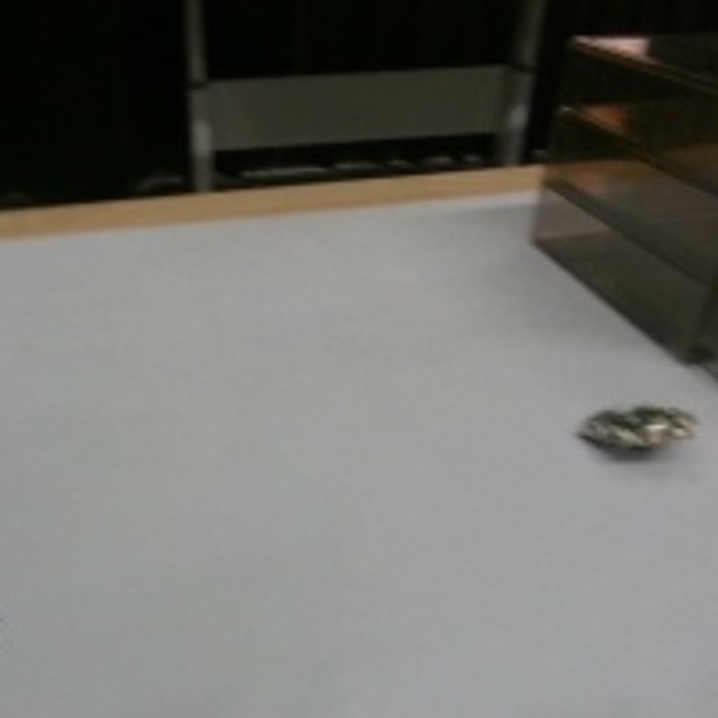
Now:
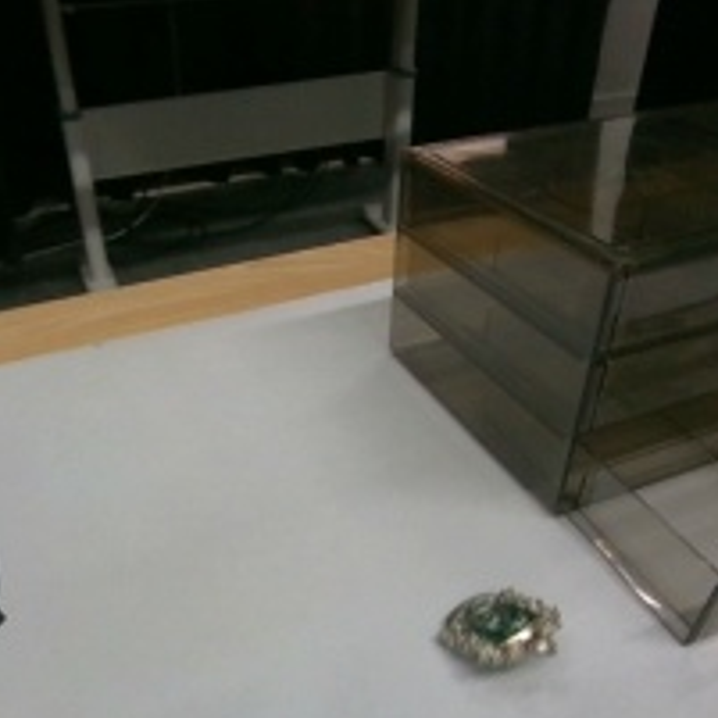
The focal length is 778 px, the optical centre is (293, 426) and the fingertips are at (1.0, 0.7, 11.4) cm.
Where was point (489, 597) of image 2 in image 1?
[627, 406]
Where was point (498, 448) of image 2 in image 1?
[634, 313]
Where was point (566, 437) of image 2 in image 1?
[707, 285]
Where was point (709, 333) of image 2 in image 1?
out of view
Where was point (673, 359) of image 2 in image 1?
out of view
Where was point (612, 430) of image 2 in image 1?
out of view
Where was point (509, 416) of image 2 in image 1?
[648, 282]
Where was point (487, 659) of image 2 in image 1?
[626, 441]
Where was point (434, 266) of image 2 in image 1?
[584, 150]
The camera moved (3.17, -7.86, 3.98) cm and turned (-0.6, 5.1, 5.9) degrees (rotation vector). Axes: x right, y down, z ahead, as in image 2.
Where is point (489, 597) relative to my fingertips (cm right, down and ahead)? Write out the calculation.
In image 1: (627, 406)
Lens distortion: small
With the camera's turn undone = (627, 406) rotated by (0.6, -5.1, -5.9) degrees = (544, 369)
Shift in y = 369 - 597 = -228 px
Pixels from centre = 369 - 426 = -57 px
Depth = (focal length · move down - pixels from centre · move ahead) / shift = (778 · (-7.86) - (-57) · 3.98) / (-228) = (-6115.08 - (-226.86)) / (-228) = -5888.22 / (-228) = 25.8 cm
Right of the camera = (x - centre x) · depth / focal length = (489 - 293) · 25.8 / 778 = 6.5 cm
Down from the camera = (y - centre y) · depth / focal length = (597 - 426) · 25.8 / 778 = 5.7 cm
From the fingertips = (right, down, depth) - fingertips = (6.5, 5.7, 25.8) - (1.0, 0.7, 11.4) = (5.5, 5.0, 14.4) cm
Would the fingertips close on that exact spot? no
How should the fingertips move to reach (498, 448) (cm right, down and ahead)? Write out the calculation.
In image 1: (634, 313)
Lens distortion: small
With the camera's turn undone = (634, 313) rotated by (0.6, -5.1, -5.9) degrees = (542, 279)
Shift in y = 279 - 448 = -169 px
Pixels from centre = 279 - 426 = -147 px
Depth = (focal length · move down - pixels from centre · move ahead) / shift = (778 · (-7.86) - (-147) · 3.98) / (-169) = (-6115.08 - (-585.06)) / (-169) = -5530.02 / (-169) = 32.7 cm
Right of the camera = (x - centre x) · depth / focal length = (498 - 293) · 32.7 / 778 = 8.6 cm
Down from the camera = (y - centre y) · depth / focal length = (448 - 426) · 32.7 / 778 = 0.9 cm
From the fingertips = (right, down, depth) - fingertips = (8.6, 0.9, 32.7) - (1.0, 0.7, 11.4) = (7.6, 0.2, 21.3) cm
Would the fingertips close on that exact spot? no
